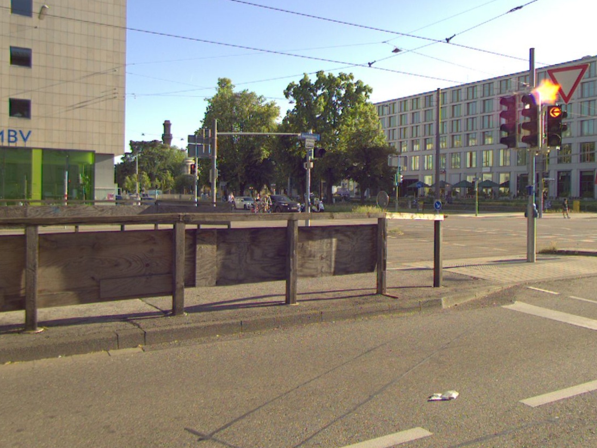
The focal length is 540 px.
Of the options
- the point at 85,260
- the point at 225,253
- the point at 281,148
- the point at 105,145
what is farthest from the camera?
the point at 281,148

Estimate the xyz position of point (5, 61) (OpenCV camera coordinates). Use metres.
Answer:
(-19.33, -10.31, 34.41)

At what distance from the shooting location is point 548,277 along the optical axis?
9209 millimetres

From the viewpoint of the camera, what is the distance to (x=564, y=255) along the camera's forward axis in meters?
11.9

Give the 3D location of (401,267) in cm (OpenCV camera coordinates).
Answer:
(188, 74, 987)

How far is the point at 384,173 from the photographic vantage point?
5892cm

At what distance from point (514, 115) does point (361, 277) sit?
5.37m

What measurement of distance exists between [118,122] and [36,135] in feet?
18.0

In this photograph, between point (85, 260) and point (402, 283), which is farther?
point (402, 283)

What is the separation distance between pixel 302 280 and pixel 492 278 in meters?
3.14

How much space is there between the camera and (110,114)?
38.1 metres

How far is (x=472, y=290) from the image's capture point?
7.85m

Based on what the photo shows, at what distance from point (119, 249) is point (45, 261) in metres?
0.69

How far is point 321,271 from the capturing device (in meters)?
6.87

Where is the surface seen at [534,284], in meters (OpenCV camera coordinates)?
(3.74, 0.92, 8.69)

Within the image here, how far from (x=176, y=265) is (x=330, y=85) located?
62132 mm

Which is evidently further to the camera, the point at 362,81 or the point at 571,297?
the point at 362,81

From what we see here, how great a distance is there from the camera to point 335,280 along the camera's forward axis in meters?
8.23

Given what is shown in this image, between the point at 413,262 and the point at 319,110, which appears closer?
the point at 413,262

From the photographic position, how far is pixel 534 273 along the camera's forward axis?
31.7 ft

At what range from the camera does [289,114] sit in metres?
66.6

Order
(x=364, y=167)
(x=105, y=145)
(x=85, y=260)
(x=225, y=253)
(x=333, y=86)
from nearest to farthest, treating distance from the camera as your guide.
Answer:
1. (x=85, y=260)
2. (x=225, y=253)
3. (x=105, y=145)
4. (x=364, y=167)
5. (x=333, y=86)

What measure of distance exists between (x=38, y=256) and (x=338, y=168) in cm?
5772
